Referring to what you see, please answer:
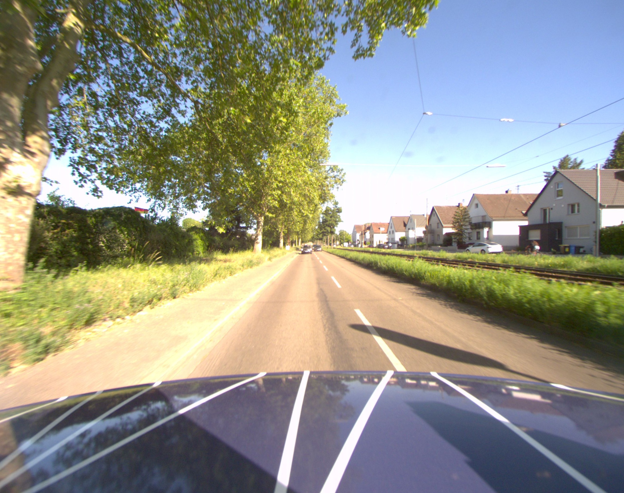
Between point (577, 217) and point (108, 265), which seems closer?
point (108, 265)

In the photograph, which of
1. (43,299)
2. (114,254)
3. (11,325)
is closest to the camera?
(11,325)

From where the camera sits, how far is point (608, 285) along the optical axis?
8.89 metres

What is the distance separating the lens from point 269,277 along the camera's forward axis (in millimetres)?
11856

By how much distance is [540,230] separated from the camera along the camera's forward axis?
3176 centimetres

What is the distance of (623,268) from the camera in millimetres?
10861

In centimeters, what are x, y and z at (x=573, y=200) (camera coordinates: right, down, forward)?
(2990, -522, 2902)

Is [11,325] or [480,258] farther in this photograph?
[480,258]

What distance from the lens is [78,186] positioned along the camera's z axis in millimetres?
8872

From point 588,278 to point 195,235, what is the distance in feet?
90.0

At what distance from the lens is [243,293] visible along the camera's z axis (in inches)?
322

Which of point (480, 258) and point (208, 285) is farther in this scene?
point (480, 258)

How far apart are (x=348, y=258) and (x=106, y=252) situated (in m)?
19.2

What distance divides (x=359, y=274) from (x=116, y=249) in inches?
506

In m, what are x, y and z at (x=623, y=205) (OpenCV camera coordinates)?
(32.21, -4.21, 26.30)

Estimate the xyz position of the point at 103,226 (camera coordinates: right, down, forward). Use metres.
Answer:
(-10.69, -1.03, 12.42)

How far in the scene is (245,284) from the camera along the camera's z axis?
9888 millimetres

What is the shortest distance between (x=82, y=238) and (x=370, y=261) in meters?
15.0

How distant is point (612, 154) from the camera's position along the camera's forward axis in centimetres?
3976

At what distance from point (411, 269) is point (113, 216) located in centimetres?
1518

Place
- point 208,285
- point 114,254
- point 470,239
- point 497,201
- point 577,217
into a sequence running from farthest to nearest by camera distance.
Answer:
point 470,239 → point 497,201 → point 577,217 → point 114,254 → point 208,285

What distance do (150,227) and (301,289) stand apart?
1160 cm

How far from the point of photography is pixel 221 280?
9.94 meters
